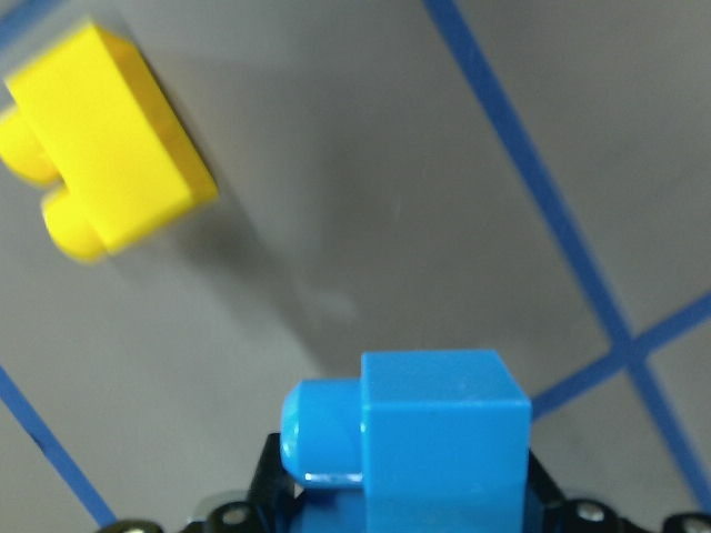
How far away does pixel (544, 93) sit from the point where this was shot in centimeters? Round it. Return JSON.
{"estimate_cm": 20}
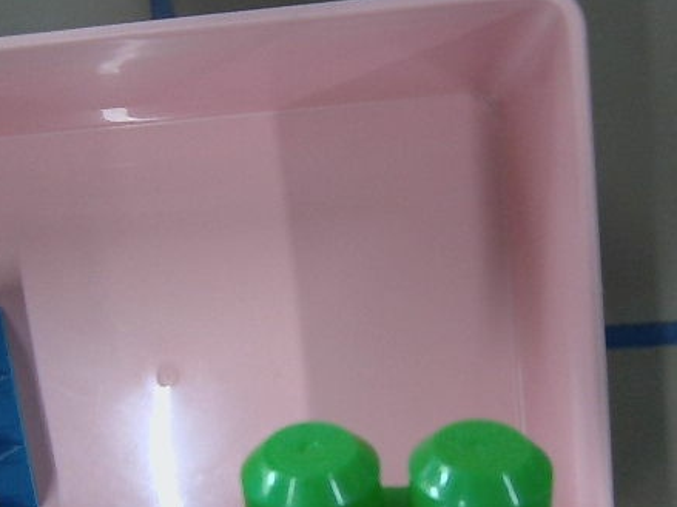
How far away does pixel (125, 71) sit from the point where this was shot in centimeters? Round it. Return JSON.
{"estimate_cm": 24}
